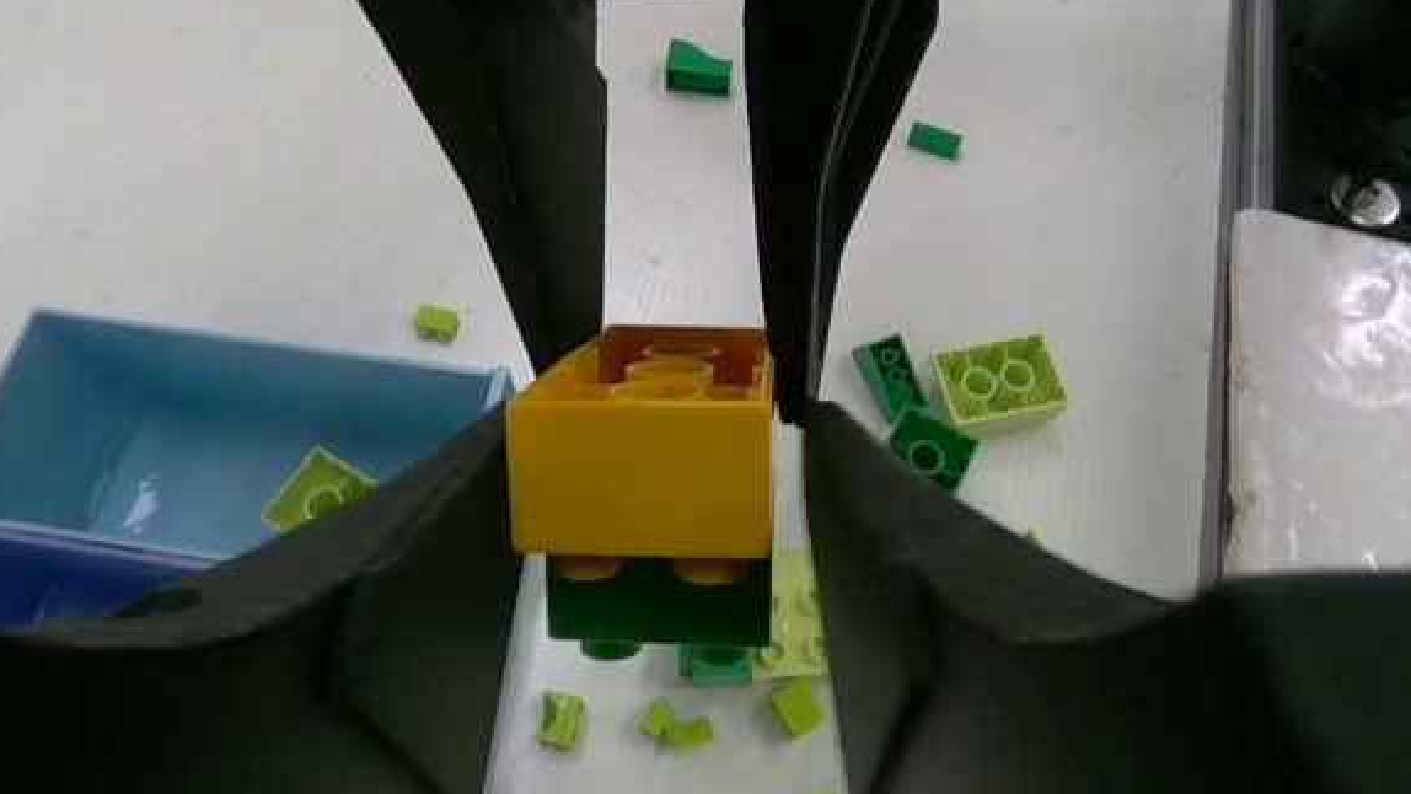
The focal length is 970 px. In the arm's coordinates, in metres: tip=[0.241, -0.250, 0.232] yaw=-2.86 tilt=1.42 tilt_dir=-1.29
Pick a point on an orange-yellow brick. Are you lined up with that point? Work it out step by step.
Orange-yellow brick: pixel (608, 475)
Going straight down, the gripper lands at: (662, 420)
Error right in the image ≈ -0.005 m
Error up in the image ≈ -0.019 m
Image right, in the arm's axes = (cos(yaw), sin(yaw)) = (cos(-2.86), sin(-2.86)) = (-0.961, -0.278)
Image up, in the arm's axes = (-sin(yaw), cos(yaw)) = (0.278, -0.961)
Move = error right * image right + error up * image up = -0.005 * (-0.961, -0.278) + (-0.019) * (0.278, -0.961) = (0.000, 0.020) m
Goal = tip + move = (0.241, -0.250) + (0.000, 0.020) = (0.241, -0.230) m
Length of the move = sqrt(0.000^2 + 0.020^2) = 0.02000 m
Lined up (within 0.02 m)? 0.02000 >= 0.02, so no
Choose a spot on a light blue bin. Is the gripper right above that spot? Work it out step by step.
Light blue bin: pixel (133, 436)
Going straight down, the gripper lands at: (662, 420)
Error right in the image ≈ -0.217 m
Error up in the image ≈ 0.089 m
Image right, in the arm's axes = (cos(yaw), sin(yaw)) = (cos(-2.86), sin(-2.86)) = (-0.961, -0.278)
Image up, in the arm's axes = (-sin(yaw), cos(yaw)) = (0.278, -0.961)
Move = error right * image right + error up * image up = -0.217 * (-0.961, -0.278) + 0.089 * (0.278, -0.961) = (0.233, -0.025) m
Goal = tip + move = (0.241, -0.250) + (0.233, -0.025) = (0.474, -0.275) m
Length of the move = sqrt(0.233^2 + (-0.025)^2) = 0.234 m
Lined up (within 0.02 m)? 0.234 >= 0.02, so no
